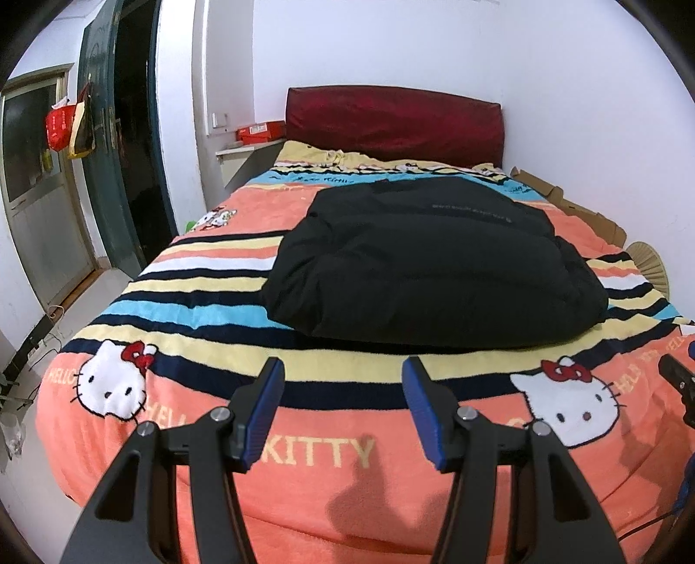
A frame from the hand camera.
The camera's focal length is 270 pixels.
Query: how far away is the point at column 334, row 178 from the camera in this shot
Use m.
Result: Depth: 1.172 meters.
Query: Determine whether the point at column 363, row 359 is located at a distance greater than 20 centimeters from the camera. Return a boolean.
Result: true
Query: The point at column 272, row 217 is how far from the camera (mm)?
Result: It's roughly 691 millimeters from the lens.
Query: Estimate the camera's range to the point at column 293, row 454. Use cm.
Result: 18.3 centimeters, roughly.
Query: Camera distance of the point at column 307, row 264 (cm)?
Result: 27.4 centimeters, roughly.
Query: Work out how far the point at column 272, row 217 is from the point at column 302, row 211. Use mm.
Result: They're about 86 millimeters apart.
